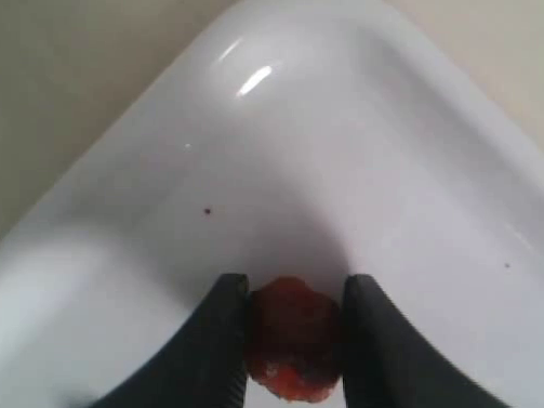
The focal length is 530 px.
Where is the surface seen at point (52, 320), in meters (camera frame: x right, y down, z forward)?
(-0.054, 0.029, 0.138)

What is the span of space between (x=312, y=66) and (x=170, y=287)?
2.48 inches

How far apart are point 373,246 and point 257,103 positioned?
1.69 inches

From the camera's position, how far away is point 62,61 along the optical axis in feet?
0.429

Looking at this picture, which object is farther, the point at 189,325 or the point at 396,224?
the point at 396,224

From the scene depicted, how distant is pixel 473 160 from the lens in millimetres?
118

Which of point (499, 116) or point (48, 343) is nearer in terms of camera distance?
point (499, 116)

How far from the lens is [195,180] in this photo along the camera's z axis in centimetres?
12.8

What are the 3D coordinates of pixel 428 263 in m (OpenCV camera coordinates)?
(0.036, 0.014, 0.124)

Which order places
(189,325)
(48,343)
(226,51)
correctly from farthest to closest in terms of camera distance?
(48,343) > (226,51) > (189,325)

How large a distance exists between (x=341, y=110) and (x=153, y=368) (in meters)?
0.069

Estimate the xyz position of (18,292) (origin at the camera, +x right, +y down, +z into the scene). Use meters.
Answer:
(-0.060, 0.021, 0.133)

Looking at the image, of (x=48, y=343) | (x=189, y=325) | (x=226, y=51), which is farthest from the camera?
(x=48, y=343)

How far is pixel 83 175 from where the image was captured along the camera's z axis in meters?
0.124

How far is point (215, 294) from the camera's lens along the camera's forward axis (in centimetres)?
10.6

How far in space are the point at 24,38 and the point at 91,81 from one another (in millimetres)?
20

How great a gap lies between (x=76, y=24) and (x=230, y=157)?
0.050 metres

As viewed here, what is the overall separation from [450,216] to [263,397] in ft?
0.206

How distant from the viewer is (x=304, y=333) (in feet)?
0.360

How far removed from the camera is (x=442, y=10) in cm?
11.7

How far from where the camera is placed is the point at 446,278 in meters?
0.124

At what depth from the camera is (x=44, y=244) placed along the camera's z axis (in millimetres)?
128

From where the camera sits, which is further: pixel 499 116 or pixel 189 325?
pixel 499 116
